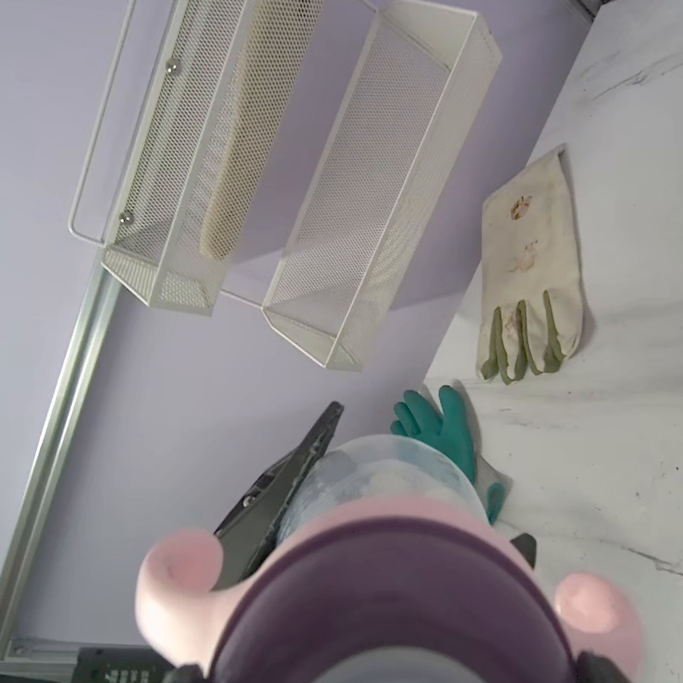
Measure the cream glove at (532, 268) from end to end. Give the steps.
Actual size ≈ 23.7 cm
Edge pixels: (528, 370), (537, 160)
Apparent size = √((537 − 528)² + (370 − 160)²) = 210 px
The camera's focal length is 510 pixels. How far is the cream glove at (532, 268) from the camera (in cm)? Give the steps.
Distance = focal length × actual size / apparent size = 510 × 23.7 / 210 = 57.6 cm
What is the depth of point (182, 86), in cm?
48.3
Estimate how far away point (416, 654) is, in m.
0.078
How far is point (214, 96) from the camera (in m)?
0.379
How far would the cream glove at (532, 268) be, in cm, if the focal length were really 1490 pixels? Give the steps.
Distance = focal length × actual size / apparent size = 1490 × 23.7 / 210 = 168.2 cm
